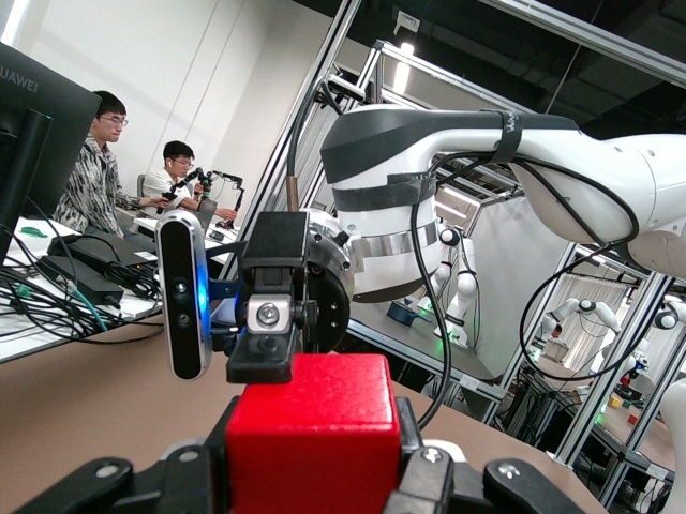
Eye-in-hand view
Input: What depth would a depth sensor at the camera report for the spot at pixel (557, 226)? Reply in plain English.
Output: Looking through the camera, the spot at pixel (557, 226) is about 49.3 cm away.
Input: the camera and the red block located at (312, 439) more than 20 cm apart? Yes or no?
Output: no
